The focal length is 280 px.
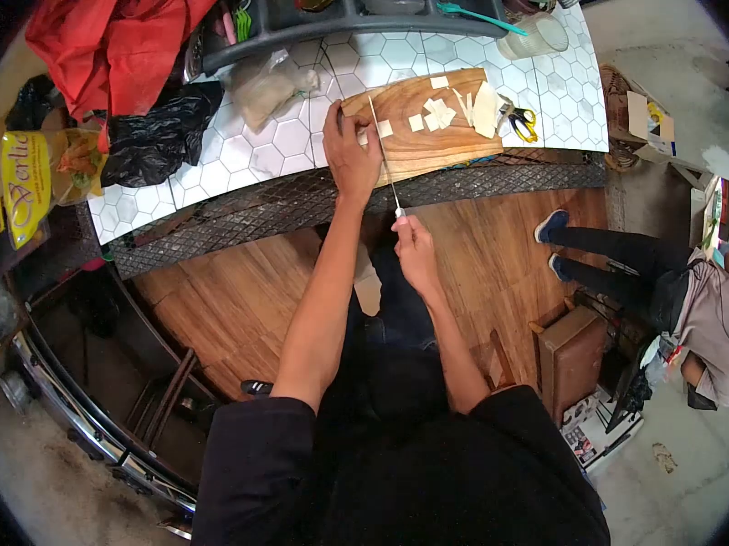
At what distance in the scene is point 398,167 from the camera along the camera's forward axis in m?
0.432

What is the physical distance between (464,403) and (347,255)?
26.8 centimetres

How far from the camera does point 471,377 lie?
356 millimetres

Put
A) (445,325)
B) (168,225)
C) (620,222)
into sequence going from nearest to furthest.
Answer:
(445,325)
(168,225)
(620,222)

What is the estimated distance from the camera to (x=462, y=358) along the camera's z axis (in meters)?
0.365

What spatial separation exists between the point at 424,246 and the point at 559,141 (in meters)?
0.418

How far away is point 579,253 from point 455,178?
155.2 cm

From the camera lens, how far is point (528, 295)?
1518 millimetres

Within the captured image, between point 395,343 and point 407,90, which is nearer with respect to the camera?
point 407,90

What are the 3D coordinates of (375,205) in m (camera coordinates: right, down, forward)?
(0.020, -0.120, 0.487)

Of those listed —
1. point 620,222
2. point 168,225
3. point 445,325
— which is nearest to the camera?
point 445,325

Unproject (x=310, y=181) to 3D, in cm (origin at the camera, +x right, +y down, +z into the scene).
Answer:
(-9.3, -15.8, 45.9)

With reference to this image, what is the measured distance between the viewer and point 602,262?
1.430 meters

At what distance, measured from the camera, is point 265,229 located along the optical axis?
47.9 centimetres

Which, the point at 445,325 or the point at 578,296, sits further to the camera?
the point at 578,296

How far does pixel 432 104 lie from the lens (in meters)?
0.392

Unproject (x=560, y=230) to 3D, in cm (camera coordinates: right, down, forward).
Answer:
(117.6, -26.3, 136.2)

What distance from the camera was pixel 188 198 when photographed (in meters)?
0.429

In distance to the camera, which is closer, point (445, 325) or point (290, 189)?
point (445, 325)

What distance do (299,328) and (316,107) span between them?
1.147 feet

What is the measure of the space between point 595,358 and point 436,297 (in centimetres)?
183.0

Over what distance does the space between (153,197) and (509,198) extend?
1.468 metres

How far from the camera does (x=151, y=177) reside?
14.67 inches
